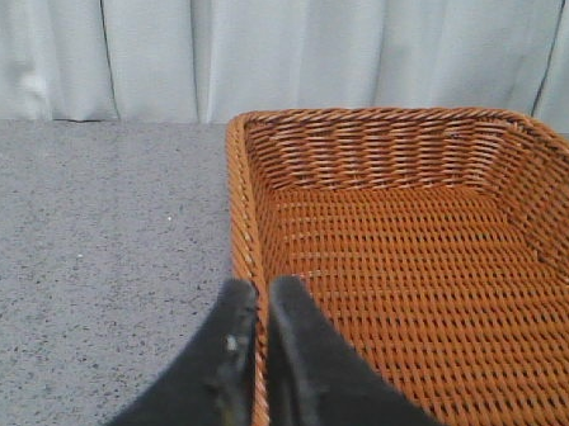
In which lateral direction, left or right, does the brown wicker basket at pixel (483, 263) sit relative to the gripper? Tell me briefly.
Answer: It's right for the brown wicker basket.
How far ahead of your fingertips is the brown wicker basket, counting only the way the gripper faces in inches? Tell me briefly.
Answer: Something like 10.1 inches.
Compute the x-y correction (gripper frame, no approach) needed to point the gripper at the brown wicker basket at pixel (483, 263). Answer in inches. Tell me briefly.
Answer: Move the gripper 5.8 inches right and 4.8 inches down.
